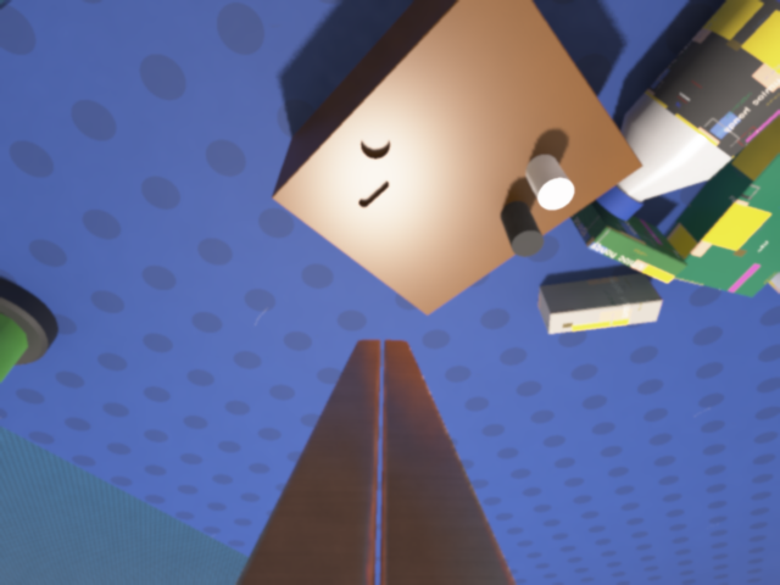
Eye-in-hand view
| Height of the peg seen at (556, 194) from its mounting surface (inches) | 1.0 |
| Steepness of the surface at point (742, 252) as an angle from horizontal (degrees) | 0 |
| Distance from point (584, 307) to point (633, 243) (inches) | 2.8 |
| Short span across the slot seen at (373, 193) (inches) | 0.2 |
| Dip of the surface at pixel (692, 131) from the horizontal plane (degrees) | 30 |
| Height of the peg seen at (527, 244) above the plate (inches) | 1.1 |
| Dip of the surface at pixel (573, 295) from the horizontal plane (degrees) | 90 |
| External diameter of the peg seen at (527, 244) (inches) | 0.6 |
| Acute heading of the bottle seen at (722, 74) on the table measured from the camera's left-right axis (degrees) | 60 |
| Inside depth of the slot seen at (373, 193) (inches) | 0.2 |
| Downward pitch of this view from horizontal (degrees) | 49 |
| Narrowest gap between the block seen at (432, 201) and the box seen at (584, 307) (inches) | 3.9 |
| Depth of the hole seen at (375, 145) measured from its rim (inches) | 0.2 |
